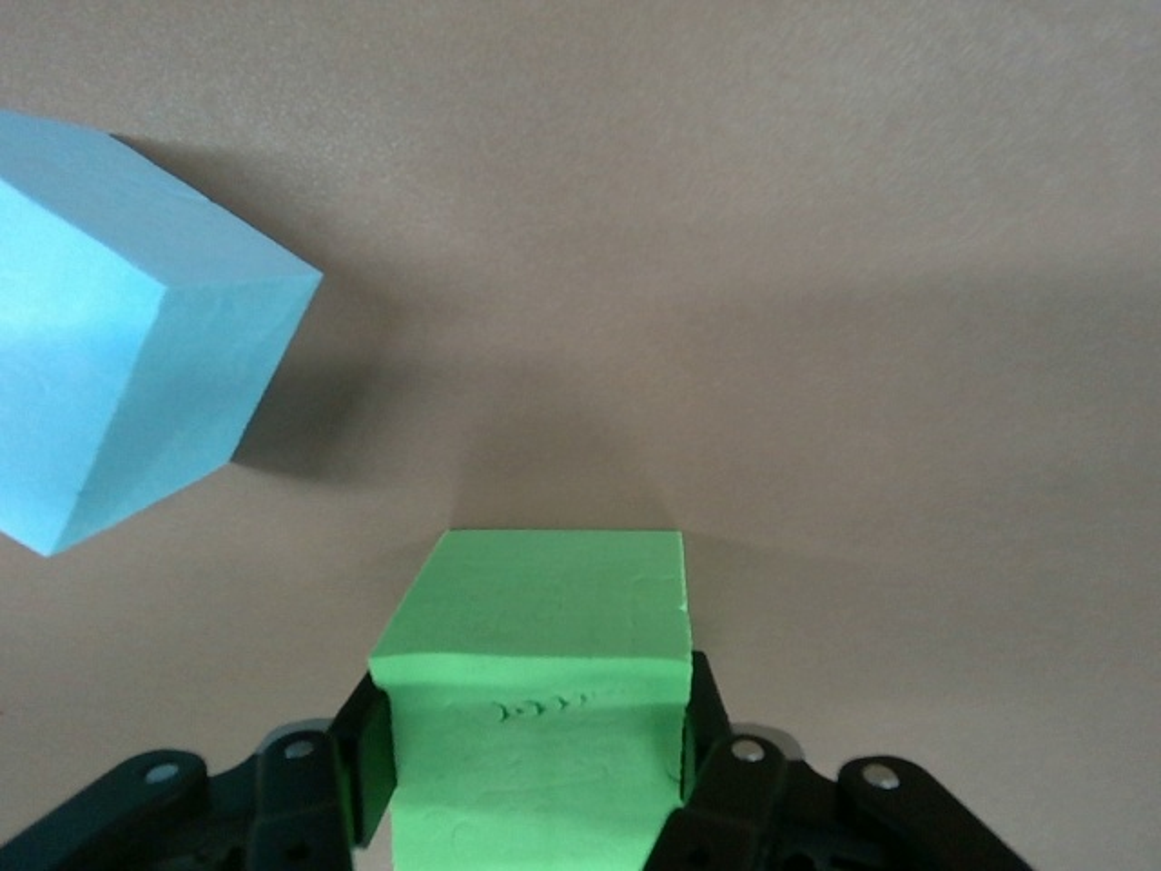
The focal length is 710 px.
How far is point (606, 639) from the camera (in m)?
0.134
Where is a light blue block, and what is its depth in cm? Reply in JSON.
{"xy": [151, 309], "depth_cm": 11.3}
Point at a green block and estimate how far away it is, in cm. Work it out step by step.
Position in the image: (530, 661)
Opposite edges: (392, 700), (686, 700)
Apparent size = 686 - 392 = 294 px
Actual size ~ 5.5 cm
Depth = focal length * actual size / apparent size = 710 * 5.5 / 294 = 13.3 cm
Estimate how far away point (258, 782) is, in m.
0.105
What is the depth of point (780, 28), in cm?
14.7
